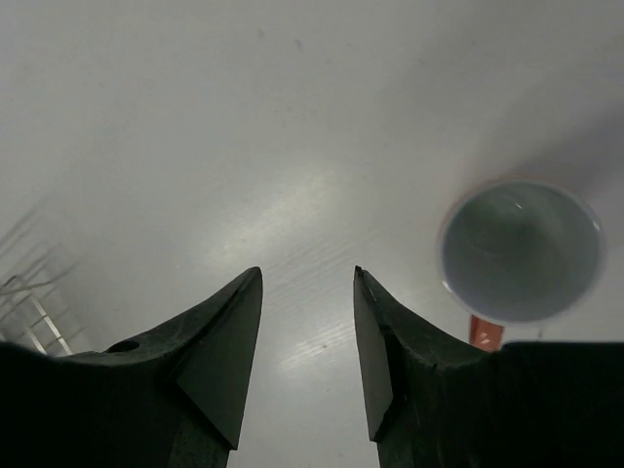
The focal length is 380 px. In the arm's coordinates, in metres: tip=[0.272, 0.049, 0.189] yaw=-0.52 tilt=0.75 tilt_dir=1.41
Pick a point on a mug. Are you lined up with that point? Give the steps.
Mug: at (520, 249)
Spot straight below the gripper: (384, 215)
Error right in the picture ≈ 0.103 m
Error up in the picture ≈ -0.019 m
Picture right, in the arm's axes = (cos(yaw), sin(yaw)) = (cos(-0.52), sin(-0.52)) = (0.868, -0.497)
Picture up, in the arm's axes = (-sin(yaw), cos(yaw)) = (0.497, 0.868)
Move = error right × picture right + error up × picture up = 0.103 × (0.868, -0.497) + (-0.019) × (0.497, 0.868) = (0.080, -0.068) m
Target = tip + move = (0.272, 0.049) + (0.080, -0.068) = (0.352, -0.019) m
Length of the move = √(0.080² + (-0.068)²) = 0.105 m
Lined up (within 0.02 m)? 0.105 ≥ 0.02, so no
